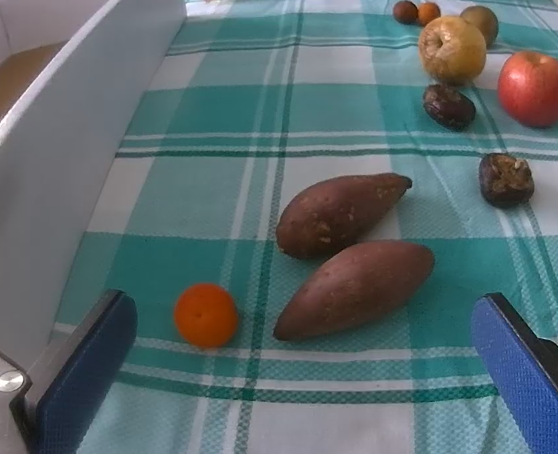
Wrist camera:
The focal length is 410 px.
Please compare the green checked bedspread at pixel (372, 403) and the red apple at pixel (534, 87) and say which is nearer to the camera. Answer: The green checked bedspread.
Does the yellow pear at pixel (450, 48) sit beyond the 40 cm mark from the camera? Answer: No.
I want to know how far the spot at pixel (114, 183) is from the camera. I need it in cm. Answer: ~28.9 cm.
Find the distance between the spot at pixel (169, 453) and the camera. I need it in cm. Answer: ~16.9 cm.
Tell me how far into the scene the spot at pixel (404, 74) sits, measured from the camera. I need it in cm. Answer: ~34.8 cm.
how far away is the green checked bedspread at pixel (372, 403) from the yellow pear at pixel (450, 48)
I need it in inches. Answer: ~10.9 in.
